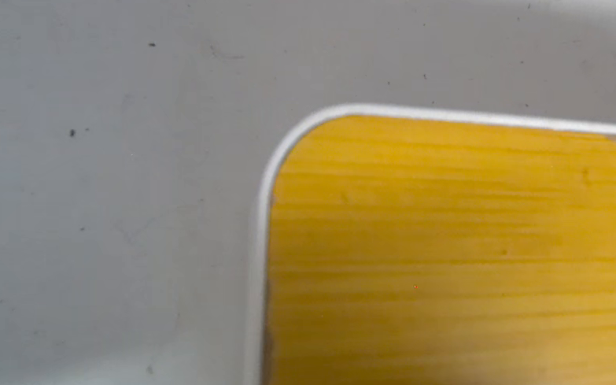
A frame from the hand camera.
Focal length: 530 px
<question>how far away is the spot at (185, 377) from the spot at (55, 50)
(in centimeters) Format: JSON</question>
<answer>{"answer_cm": 9.3}</answer>
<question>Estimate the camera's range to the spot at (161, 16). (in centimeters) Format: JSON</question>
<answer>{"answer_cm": 16.7}</answer>
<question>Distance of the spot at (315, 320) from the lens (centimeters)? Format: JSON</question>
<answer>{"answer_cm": 7.9}</answer>
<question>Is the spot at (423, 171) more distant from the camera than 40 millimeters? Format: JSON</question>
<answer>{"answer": true}</answer>
